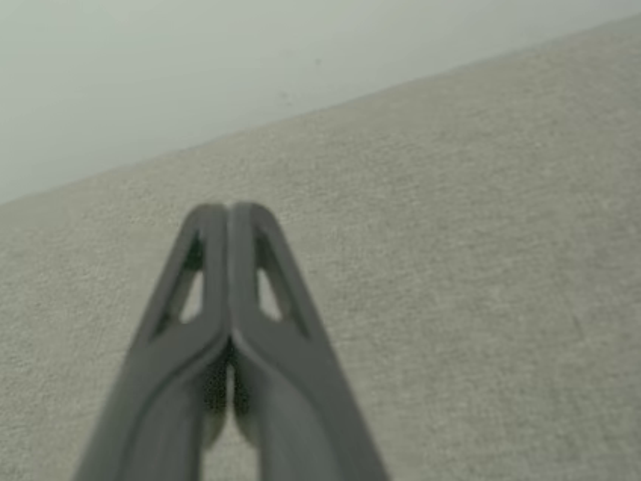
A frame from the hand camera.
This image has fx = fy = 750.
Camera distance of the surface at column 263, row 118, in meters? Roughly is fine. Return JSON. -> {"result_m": 0.64}
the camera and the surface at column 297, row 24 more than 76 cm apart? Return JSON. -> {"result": false}
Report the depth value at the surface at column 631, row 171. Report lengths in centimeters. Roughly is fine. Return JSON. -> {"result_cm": 30}
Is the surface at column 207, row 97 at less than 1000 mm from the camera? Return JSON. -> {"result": true}
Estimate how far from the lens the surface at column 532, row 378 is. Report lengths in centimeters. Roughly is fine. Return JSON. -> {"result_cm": 24}
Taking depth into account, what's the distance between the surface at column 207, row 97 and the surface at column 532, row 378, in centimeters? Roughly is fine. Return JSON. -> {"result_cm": 45}
